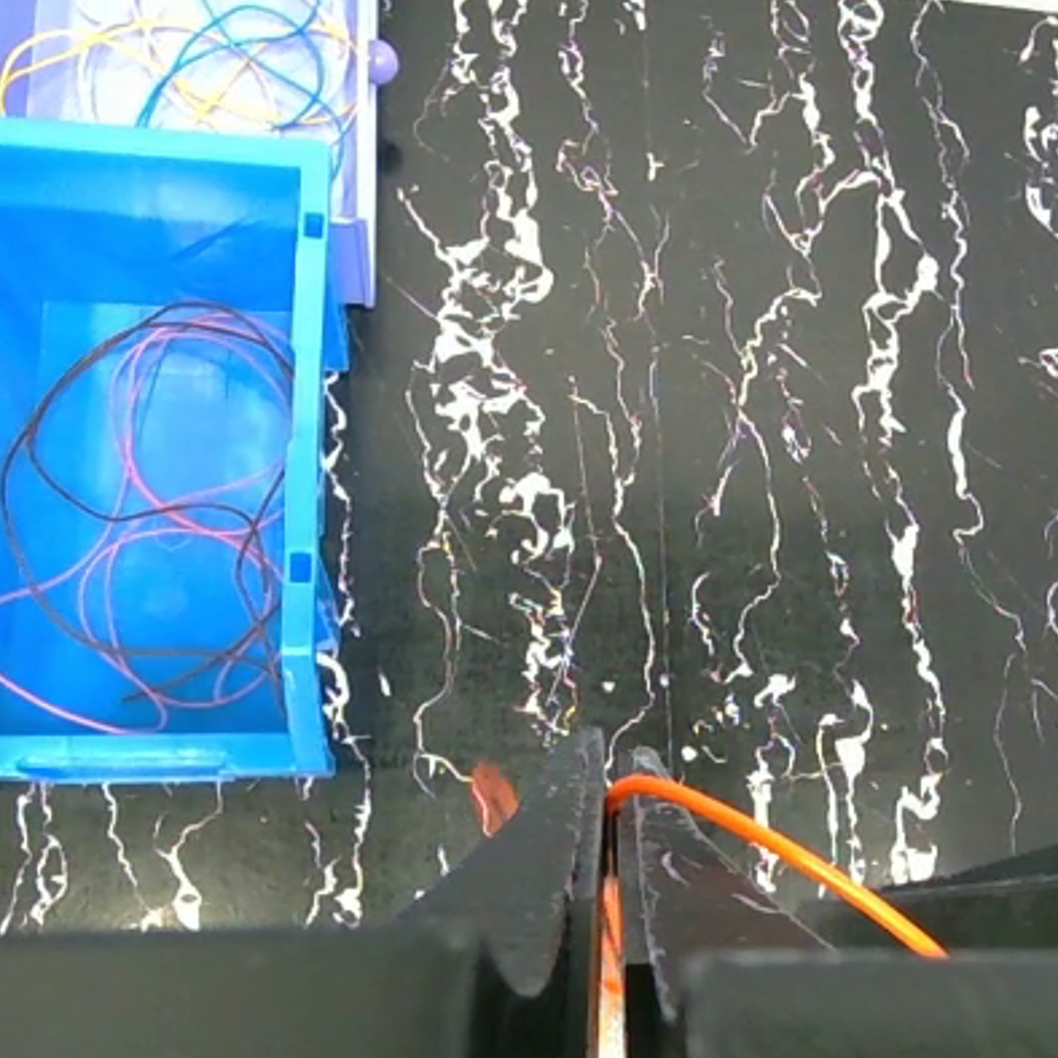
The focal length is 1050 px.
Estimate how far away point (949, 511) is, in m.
0.544
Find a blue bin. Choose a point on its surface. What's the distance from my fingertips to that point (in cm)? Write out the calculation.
Where the fingertips would meet: pixel (618, 774), depth ≈ 14.9 cm
Blue bin: pixel (41, 237), depth ≈ 43.4 cm
Forward = object depth − fingertip depth = 43.4 − 14.9 = 28.5 cm
Right of the fingertips ≈ -24.6 cm
Down from the fingertips ≈ -18.7 cm
Straight-line distance = √(forward² + right² + down²) = √(28.5² + (-24.6)² + (-18.7)²) = 42.0 cm
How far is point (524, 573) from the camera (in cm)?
49.7
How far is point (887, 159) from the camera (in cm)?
58.5
